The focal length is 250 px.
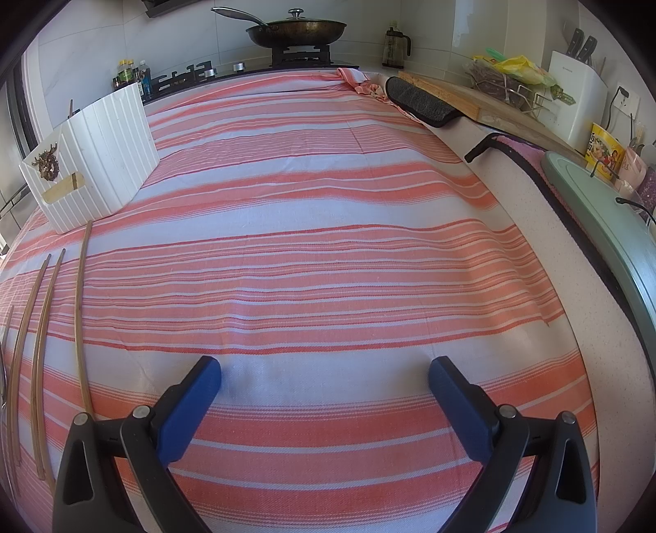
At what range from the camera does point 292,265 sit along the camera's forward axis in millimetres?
146

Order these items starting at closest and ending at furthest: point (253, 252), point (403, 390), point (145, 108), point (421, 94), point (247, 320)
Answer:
1. point (403, 390)
2. point (247, 320)
3. point (253, 252)
4. point (421, 94)
5. point (145, 108)

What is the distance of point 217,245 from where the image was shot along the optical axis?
0.156 m

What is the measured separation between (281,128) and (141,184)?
18.8 cm

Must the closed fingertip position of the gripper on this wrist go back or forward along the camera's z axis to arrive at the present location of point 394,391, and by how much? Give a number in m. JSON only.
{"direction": "back", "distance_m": 0.027}

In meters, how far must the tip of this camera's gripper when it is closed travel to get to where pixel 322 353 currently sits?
0.016

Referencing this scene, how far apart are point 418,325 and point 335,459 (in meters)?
0.076

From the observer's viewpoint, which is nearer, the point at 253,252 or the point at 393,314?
the point at 393,314

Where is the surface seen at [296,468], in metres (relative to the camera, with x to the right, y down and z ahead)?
(-0.011, 0.076, 0.083)

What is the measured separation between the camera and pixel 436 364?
0.099 metres

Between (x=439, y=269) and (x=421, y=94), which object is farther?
(x=421, y=94)

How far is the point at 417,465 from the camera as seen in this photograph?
0.266ft

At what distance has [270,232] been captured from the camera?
162mm

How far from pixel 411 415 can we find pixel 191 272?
146 mm

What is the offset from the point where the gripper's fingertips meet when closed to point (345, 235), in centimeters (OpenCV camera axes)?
(1.3, -6.7, 2.9)

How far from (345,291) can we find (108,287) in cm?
17.1

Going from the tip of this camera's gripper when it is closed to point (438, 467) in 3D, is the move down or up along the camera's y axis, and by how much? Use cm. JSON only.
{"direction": "down", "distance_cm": 4.3}

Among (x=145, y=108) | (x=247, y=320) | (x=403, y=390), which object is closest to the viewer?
(x=403, y=390)

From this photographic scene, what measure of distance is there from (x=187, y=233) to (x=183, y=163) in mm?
141

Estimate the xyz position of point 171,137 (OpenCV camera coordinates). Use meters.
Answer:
(-0.250, -0.241, 0.310)

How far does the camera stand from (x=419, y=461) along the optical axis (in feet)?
0.269

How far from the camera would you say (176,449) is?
5.8 centimetres

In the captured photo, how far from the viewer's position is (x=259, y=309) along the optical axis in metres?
0.128

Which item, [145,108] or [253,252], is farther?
[145,108]

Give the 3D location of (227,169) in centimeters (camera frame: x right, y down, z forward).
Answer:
(-9.4, -11.1, 21.7)

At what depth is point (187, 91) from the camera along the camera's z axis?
416mm
